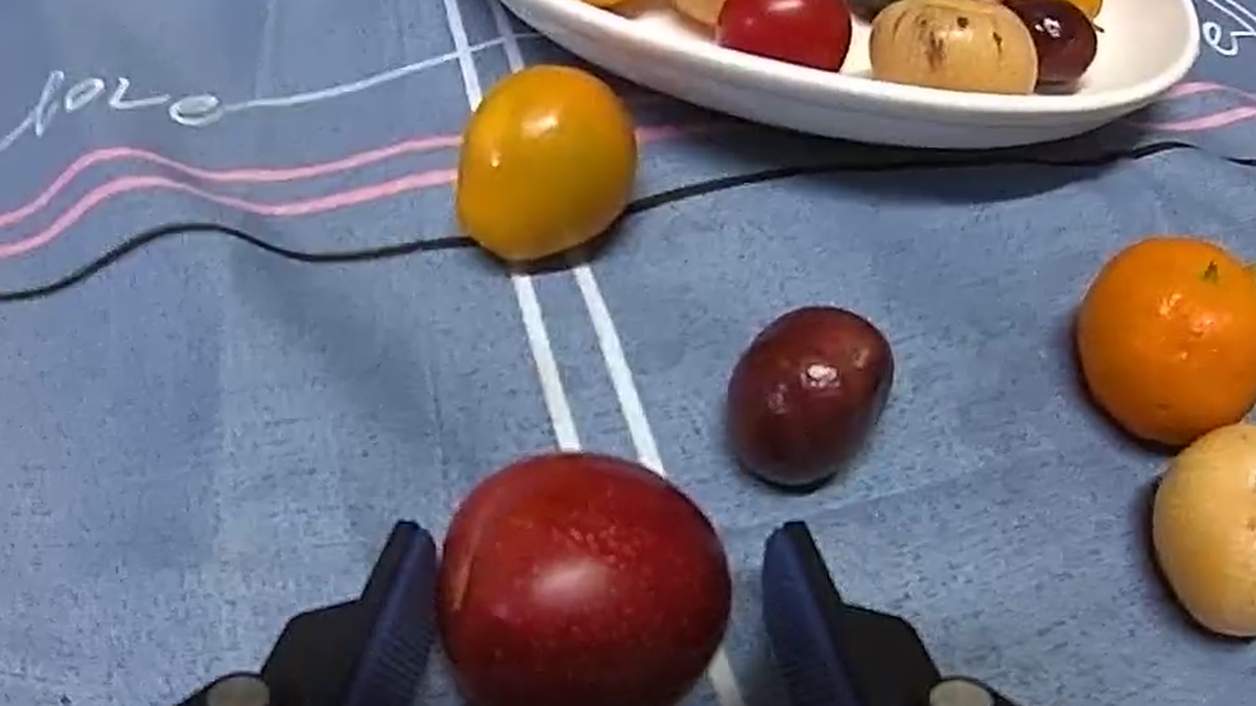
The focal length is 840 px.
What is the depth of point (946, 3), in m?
0.18
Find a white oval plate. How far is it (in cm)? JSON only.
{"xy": [871, 101], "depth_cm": 16.5}
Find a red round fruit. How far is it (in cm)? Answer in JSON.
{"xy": [584, 613], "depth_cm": 9.9}
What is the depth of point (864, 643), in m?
0.09
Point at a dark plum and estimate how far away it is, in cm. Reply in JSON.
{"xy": [810, 395], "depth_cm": 13.5}
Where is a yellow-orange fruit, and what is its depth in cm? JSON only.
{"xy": [546, 163], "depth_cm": 16.8}
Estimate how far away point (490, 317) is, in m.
0.18
